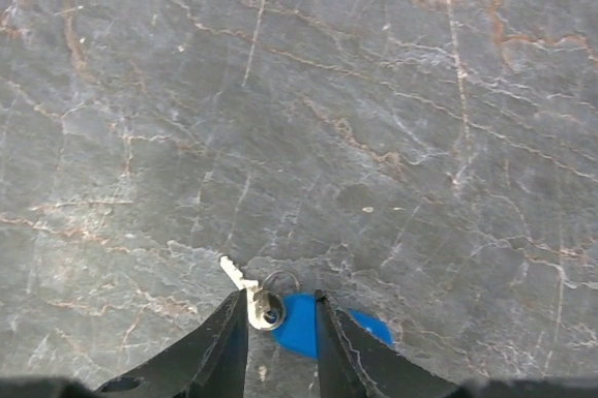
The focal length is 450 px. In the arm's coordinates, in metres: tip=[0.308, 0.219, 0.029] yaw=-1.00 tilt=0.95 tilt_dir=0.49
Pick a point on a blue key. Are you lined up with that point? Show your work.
Blue key: pixel (295, 333)
Going straight down, the gripper lands at: (275, 297)
Gap right in the image ≈ 0.007 m
Gap up in the image ≈ -0.013 m
Image right, in the arm's axes = (cos(yaw), sin(yaw)) = (cos(-1.00), sin(-1.00)) = (0.540, -0.841)
Image up, in the arm's axes = (-sin(yaw), cos(yaw)) = (0.841, 0.540)
Move = gap right × image right + gap up × image up = 0.007 × (0.540, -0.841) + (-0.013) × (0.841, 0.540) = (-0.007, -0.013) m
Target = tip + move = (0.308, 0.219) + (-0.007, -0.013) = (0.301, 0.206) m
Length of the move = √((-0.007)² + (-0.013)²) = 0.015 m
Lined up (within 0.02 m)? 0.015 < 0.02, so yes
